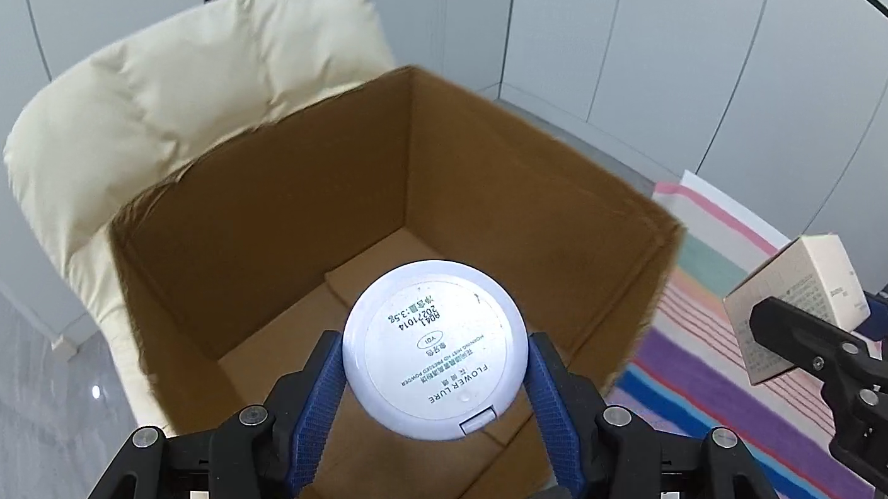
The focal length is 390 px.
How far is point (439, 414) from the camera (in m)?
0.101
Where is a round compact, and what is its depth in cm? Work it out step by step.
Pixel: (436, 349)
Endpoints: (343, 350), (527, 350)
Span in the image = 527 - 343 = 184 px
Actual span ≈ 5.5 cm
Distance from the camera = focal length * actual span / span in the image = 390 * 5.5 / 184 = 11.7 cm
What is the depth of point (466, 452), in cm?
31.3
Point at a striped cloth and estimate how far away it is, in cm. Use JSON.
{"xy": [685, 381], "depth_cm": 31.7}
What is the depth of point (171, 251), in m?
0.243
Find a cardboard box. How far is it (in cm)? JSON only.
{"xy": [254, 250], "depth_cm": 31.4}
